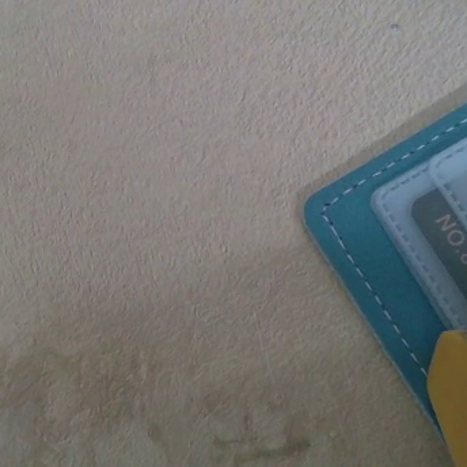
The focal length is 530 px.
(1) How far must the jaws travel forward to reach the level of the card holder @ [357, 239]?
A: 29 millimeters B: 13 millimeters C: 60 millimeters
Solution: B
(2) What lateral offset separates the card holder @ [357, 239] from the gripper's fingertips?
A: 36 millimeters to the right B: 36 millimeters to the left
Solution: A
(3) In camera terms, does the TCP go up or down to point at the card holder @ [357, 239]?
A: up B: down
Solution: A
